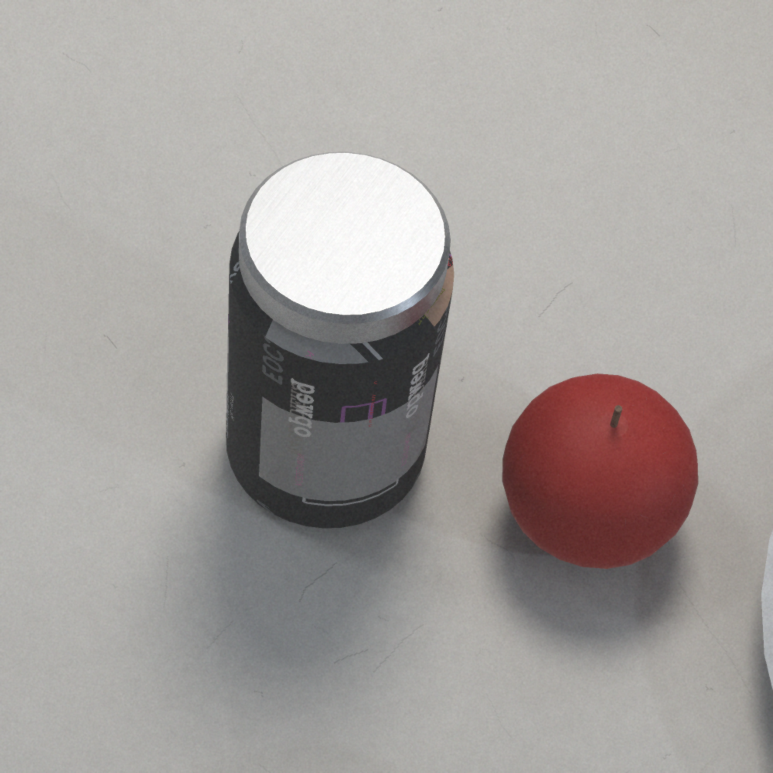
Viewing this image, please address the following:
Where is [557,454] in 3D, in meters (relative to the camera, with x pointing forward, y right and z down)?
(0.749, 0.056, 0.022)

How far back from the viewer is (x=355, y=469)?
75.3 centimetres

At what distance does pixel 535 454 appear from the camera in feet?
2.474

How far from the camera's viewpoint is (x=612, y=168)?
2.906 ft

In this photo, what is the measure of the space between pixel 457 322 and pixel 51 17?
0.212 m

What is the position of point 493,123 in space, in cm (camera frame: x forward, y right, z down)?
(89.3, 4.2, -10.4)

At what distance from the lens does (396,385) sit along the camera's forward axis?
0.716m

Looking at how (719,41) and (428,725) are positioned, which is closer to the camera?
(428,725)

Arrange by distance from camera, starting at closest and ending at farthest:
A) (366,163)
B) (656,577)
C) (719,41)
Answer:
(366,163) < (656,577) < (719,41)

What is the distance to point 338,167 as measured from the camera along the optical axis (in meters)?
0.711

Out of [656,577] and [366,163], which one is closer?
[366,163]

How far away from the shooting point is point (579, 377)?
2.531ft

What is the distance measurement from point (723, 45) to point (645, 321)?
0.469ft

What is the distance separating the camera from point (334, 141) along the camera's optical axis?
883mm

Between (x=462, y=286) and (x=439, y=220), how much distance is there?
0.149 meters

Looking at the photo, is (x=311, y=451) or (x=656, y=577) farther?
(x=656, y=577)

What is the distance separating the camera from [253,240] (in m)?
0.694

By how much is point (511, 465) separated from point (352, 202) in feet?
0.380

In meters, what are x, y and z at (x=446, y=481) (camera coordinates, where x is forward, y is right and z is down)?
(0.805, 0.021, 0.034)

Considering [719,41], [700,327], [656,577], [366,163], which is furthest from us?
[719,41]

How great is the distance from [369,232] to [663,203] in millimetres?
213

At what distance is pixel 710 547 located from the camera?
0.799m

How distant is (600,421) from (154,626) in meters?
0.165
